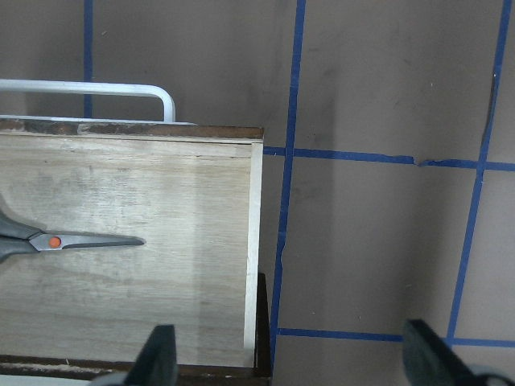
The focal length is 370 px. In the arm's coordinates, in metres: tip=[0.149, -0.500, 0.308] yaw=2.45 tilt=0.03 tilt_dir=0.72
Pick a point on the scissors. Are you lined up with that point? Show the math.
Scissors: pixel (18, 237)
Spot straight below the gripper: (270, 209)
Offset right in the image ≈ -0.238 m
Offset up in the image ≈ -0.003 m
Image right, in the arm's axes = (cos(yaw), sin(yaw)) = (cos(2.45), sin(2.45)) = (-0.770, 0.638)
Image up, in the arm's axes = (-sin(yaw), cos(yaw)) = (-0.638, -0.770)
Move = offset right × image right + offset up × image up = -0.238 × (-0.770, 0.638) + (-0.003) × (-0.638, -0.770) = (0.185, -0.150) m
Target = tip + move = (0.149, -0.500) + (0.185, -0.150) = (0.334, -0.650) m
Length of the move = √(0.185² + (-0.150)²) = 0.238 m
Lined up (within 0.02 m)? 0.238 ≥ 0.02, so no
